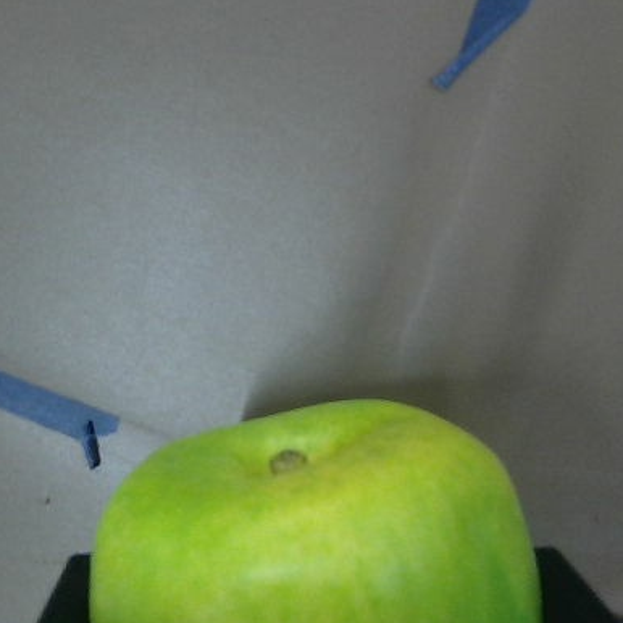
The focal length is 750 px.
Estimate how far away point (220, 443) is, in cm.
13.9
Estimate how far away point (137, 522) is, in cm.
11.9
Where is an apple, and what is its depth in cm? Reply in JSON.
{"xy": [336, 546], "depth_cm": 10.8}
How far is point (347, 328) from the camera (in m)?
0.164
